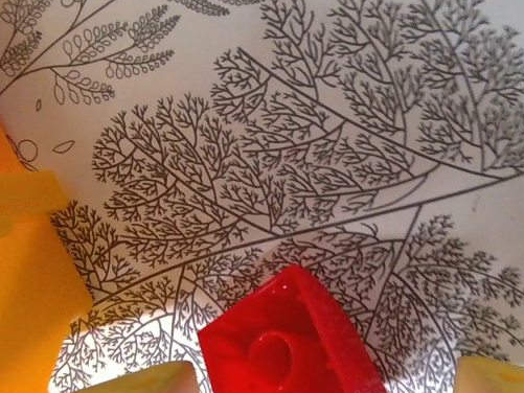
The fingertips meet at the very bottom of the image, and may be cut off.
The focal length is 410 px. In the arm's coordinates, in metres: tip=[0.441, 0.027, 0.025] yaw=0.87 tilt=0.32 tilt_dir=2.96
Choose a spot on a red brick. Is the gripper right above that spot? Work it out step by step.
Red brick: at (298, 380)
Where the gripper would land: (326, 377)
Error right in the image ≈ -0.005 m
Error up in the image ≈ 0.004 m
Image right, in the arm's axes = (cos(yaw), sin(yaw)) = (cos(0.87), sin(0.87)) = (0.645, 0.764)
Image up, in the arm's axes = (-sin(yaw), cos(yaw)) = (-0.764, 0.645)
Move = error right · image right + error up · image up = -0.005 · (0.645, 0.764) + 0.004 · (-0.764, 0.645) = (-0.006, -0.001) m
Target = tip + move = (0.441, 0.027) + (-0.006, -0.001) = (0.435, 0.026) m
Distance to move = √((-0.006)² + (-0.001)²) = 0.006 m
Lined up (within 0.02 m)? 0.006 < 0.02, so yes
